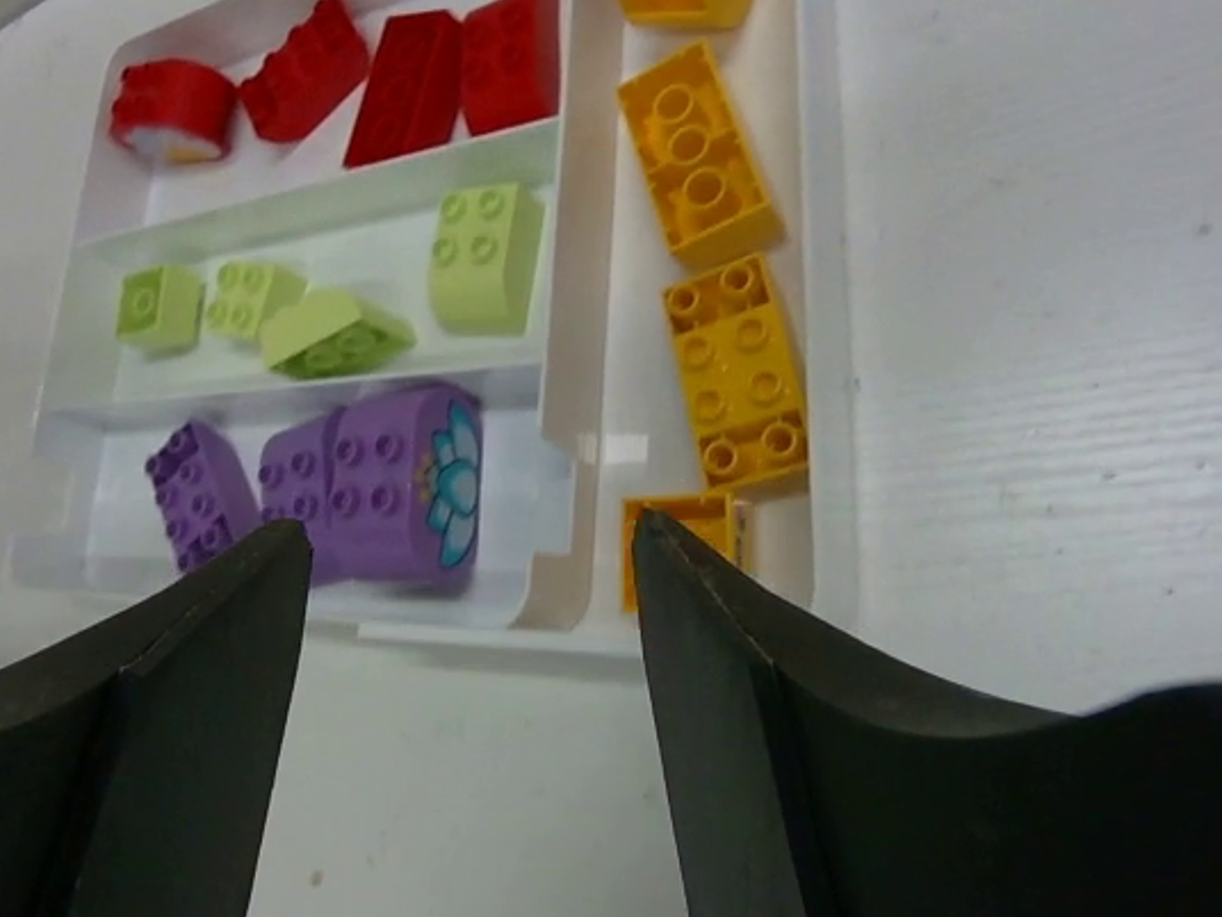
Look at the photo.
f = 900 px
Would tapping the purple lego at pixel column 206, row 500 from the left move it closer to the middle of the image? -> yes
Suppose the photo is turned upside down. Does the orange-yellow brick at pixel column 707, row 188 end up nearer the top than the purple lego at pixel column 206, row 500? -> no
Someone behind the camera has a finger on the orange-yellow brick at pixel column 707, row 188. Should I tell them to slide it right or left to reach the purple lego at pixel column 206, row 500? -> left
To put a marker next to the lime brick at pixel column 489, row 229 on the side farthest from the orange-yellow brick at pixel column 707, row 188, should it go on the right or left of the lime brick at pixel column 489, row 229 in the photo? -> left
